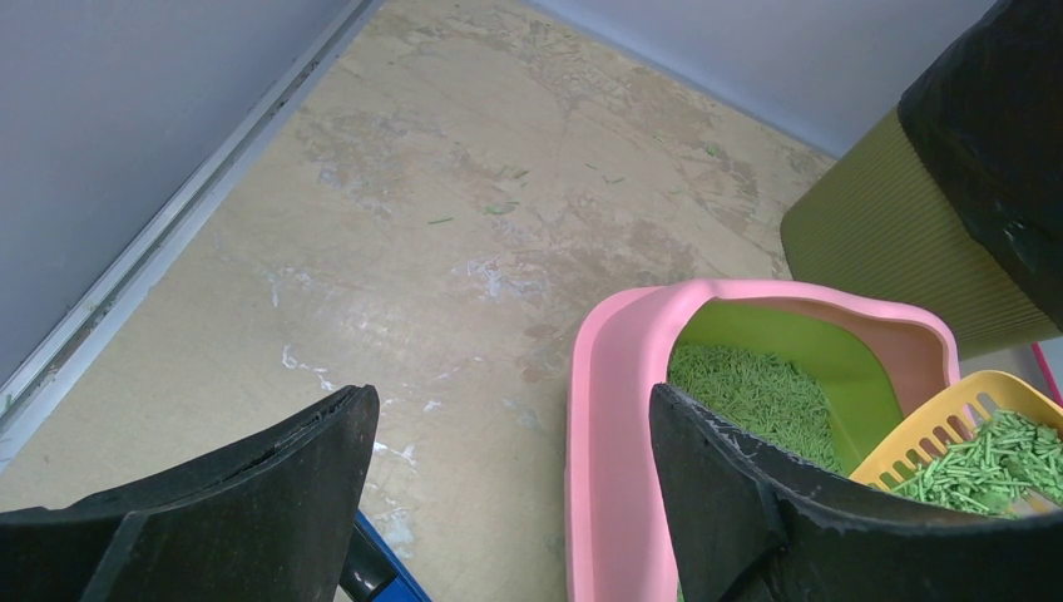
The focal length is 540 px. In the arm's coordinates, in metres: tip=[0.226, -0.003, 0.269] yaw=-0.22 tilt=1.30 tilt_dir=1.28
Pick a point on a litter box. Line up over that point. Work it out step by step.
Litter box: pixel (873, 348)
Going straight down, the gripper lands at: (429, 502)
Offset right in the picture ~ 0.311 m
Offset up in the picture ~ 0.107 m
Picture right, in the arm's axes = (cos(yaw), sin(yaw)) = (cos(-0.22), sin(-0.22)) = (0.976, -0.218)
Picture up, in the arm's axes = (-sin(yaw), cos(yaw)) = (0.218, 0.976)
Move = offset right * picture right + offset up * picture up = 0.311 * (0.976, -0.218) + 0.107 * (0.218, 0.976) = (0.327, 0.037) m
Goal = tip + move = (0.226, -0.003) + (0.327, 0.037) = (0.553, 0.034) m
Length of the move = sqrt(0.327**2 + 0.037**2) = 0.329 m
Already lined up (within 0.02 m)? 0.329 >= 0.02, so no
